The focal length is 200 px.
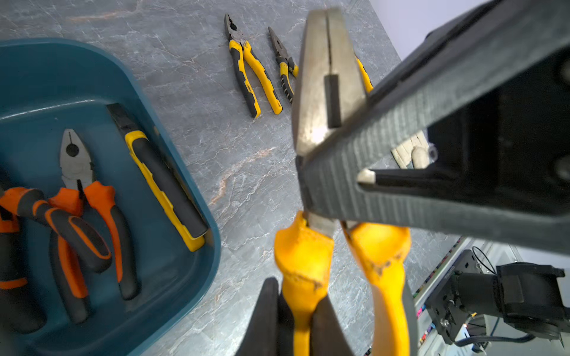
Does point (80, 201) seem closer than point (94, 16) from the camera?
Yes

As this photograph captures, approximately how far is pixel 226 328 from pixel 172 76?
30.2cm

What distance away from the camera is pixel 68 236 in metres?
0.156

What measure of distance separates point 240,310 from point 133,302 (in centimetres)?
10.4

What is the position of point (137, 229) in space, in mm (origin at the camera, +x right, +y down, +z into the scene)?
(-155, 52, 206)

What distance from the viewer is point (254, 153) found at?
0.292 m

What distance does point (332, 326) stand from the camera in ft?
0.189

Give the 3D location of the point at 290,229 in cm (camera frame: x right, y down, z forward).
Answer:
(0.1, 1.8, 7.1)

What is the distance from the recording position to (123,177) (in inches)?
8.42

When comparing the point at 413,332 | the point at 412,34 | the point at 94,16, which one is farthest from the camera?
the point at 412,34

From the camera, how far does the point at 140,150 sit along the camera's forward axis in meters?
0.195

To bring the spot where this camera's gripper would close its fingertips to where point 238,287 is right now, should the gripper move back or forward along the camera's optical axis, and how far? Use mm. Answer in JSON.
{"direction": "forward", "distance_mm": 138}

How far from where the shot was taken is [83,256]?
0.511ft

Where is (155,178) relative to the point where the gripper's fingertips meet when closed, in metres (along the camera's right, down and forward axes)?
(-0.122, -0.047, 0.090)

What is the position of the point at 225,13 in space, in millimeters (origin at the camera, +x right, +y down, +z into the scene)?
(-103, -250, 331)

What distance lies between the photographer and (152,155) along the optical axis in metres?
0.193

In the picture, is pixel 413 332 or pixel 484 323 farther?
pixel 484 323

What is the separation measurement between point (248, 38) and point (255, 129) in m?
0.170

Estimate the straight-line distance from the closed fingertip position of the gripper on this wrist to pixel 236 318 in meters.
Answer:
0.171

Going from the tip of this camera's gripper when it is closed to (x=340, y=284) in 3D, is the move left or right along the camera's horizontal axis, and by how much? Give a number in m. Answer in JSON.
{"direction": "right", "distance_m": 0.076}

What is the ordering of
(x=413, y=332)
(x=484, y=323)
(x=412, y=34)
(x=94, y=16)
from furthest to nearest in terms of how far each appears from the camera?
(x=412, y=34) > (x=484, y=323) > (x=94, y=16) > (x=413, y=332)

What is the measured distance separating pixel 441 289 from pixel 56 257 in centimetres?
51.8

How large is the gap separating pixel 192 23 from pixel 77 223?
30.1 cm

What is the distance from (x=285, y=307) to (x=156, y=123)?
0.186m

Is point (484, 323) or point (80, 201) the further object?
point (484, 323)

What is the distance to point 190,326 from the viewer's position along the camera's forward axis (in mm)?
204

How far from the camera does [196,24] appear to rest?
31.6cm
